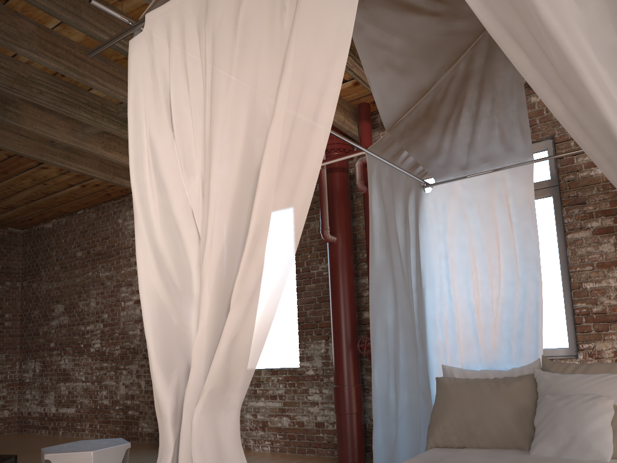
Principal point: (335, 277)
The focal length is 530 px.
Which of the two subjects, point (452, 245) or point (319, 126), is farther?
point (452, 245)

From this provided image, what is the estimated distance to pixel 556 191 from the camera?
14.3 ft

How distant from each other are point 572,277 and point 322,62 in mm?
3500

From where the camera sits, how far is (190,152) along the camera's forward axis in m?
1.52

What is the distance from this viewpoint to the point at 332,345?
198 inches

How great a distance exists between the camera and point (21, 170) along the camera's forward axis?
6515 millimetres

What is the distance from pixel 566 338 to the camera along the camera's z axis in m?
4.23

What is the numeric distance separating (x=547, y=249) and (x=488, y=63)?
2115 mm

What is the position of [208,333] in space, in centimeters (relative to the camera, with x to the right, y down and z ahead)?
(-32, 14, 136)

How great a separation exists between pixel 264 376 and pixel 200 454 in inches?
178

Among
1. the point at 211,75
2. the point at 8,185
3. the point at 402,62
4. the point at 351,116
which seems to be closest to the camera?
the point at 211,75

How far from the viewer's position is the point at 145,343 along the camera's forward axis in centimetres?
701

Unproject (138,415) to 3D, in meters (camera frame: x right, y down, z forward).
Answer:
(-2.56, 1.81, 6.97)

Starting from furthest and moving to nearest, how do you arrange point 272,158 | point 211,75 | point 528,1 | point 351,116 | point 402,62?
point 351,116 > point 402,62 > point 211,75 > point 272,158 > point 528,1

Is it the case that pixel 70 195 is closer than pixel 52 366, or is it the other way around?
pixel 70 195

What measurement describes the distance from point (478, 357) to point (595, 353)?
1373mm

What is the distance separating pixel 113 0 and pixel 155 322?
10.3 feet

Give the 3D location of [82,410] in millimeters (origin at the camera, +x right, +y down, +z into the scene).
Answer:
(-3642, 1925, 7676)

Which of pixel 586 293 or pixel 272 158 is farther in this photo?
pixel 586 293

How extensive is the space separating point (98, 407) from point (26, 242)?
3.44m

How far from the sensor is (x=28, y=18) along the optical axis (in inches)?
149

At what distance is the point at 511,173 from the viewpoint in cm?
320

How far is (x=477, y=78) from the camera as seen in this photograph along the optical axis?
107 inches
